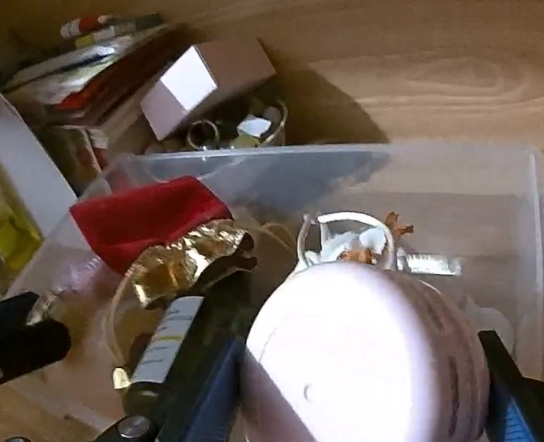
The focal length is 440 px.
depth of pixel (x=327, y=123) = 32.8 centimeters
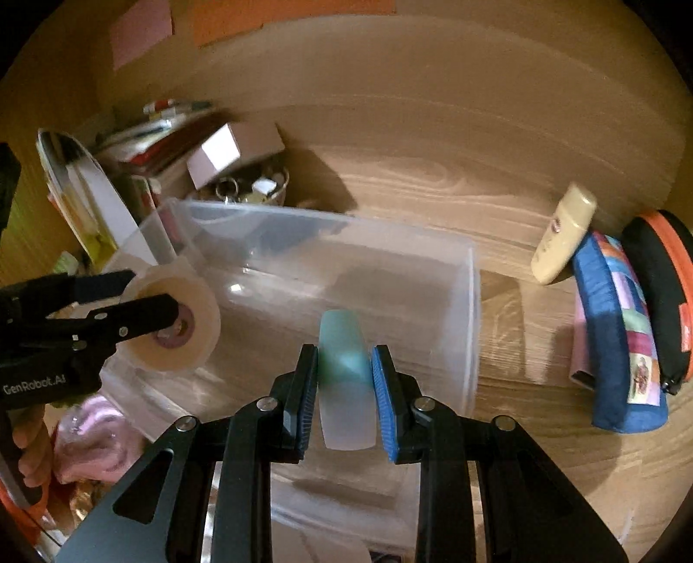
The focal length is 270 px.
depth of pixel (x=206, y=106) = 21.6 centimeters
